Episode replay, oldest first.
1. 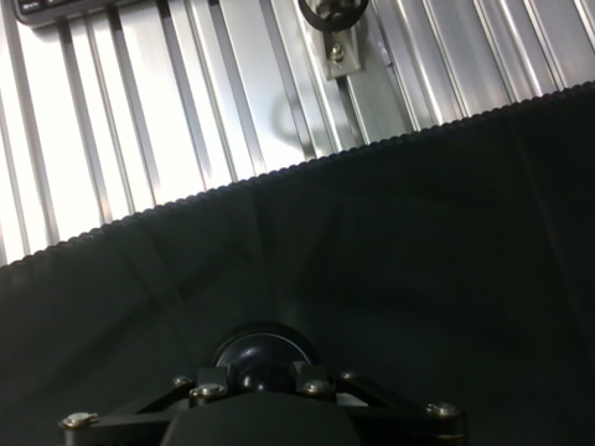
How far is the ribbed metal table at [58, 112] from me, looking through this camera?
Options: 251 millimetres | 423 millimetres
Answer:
423 millimetres
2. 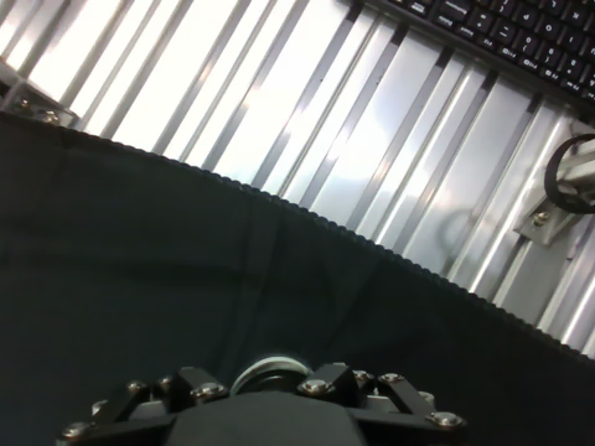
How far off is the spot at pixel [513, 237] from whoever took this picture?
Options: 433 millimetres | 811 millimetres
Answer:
433 millimetres
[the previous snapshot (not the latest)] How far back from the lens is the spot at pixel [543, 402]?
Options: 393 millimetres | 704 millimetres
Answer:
393 millimetres
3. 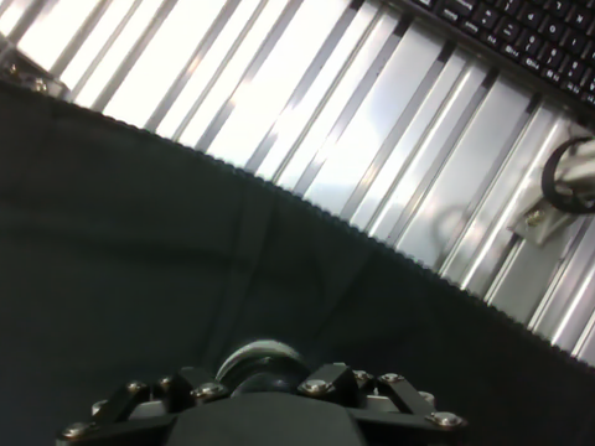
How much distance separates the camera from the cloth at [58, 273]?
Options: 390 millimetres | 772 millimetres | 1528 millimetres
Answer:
390 millimetres
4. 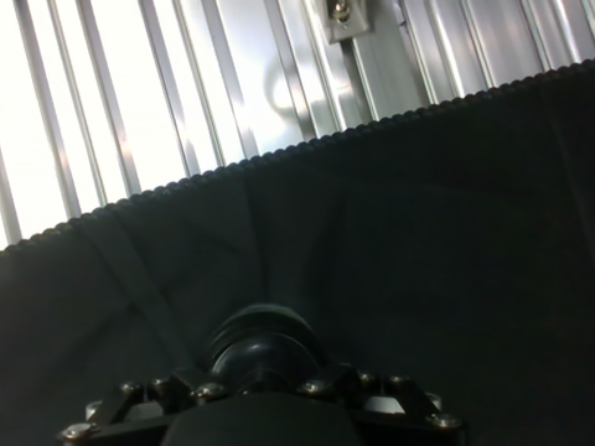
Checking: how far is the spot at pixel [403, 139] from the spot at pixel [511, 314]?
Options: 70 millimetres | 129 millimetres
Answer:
129 millimetres
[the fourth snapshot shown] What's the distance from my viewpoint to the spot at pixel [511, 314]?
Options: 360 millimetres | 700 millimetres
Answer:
360 millimetres
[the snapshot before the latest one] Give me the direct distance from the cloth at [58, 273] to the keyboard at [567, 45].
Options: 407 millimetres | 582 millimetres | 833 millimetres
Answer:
407 millimetres
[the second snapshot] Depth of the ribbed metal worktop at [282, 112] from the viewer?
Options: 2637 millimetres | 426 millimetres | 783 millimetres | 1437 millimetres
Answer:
426 millimetres
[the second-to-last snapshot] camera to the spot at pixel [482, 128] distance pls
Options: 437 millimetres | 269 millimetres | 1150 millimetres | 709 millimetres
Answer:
437 millimetres
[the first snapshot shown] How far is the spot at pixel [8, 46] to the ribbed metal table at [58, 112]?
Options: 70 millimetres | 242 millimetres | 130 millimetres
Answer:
70 millimetres
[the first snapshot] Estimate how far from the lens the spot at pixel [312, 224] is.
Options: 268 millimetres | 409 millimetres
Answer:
409 millimetres
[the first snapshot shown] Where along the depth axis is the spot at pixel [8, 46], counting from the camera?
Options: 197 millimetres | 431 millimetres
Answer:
431 millimetres
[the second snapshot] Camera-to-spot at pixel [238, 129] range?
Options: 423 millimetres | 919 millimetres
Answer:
423 millimetres
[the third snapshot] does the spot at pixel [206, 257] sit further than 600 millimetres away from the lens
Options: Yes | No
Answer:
No
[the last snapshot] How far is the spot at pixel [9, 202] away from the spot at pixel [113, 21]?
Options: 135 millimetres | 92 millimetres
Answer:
135 millimetres
